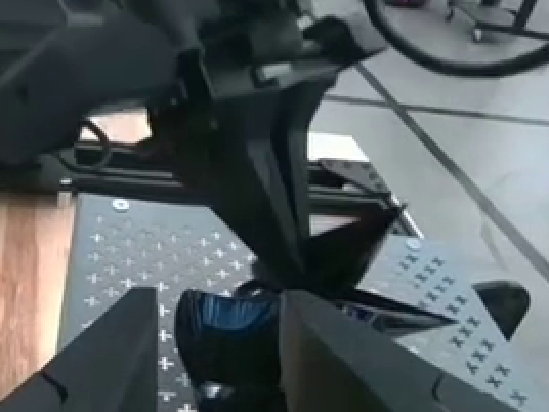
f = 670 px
- Which lies at the greater depth: the point at (216, 87) or the point at (443, 144)?
= point at (443, 144)
- Tell me the distance from the viewpoint to the point at (132, 265). I need it in cm. No need to be exact.
= 32
- At what distance from the camera does the point at (252, 210) appear (cm)? No need to be exact.
= 26
- Depth estimate for the point at (507, 169), please. I need it in cm. No need to be exact.
= 330
- Tell me the distance from the camera to the point at (517, 103). I need it in cm. No need to be exact.
= 405
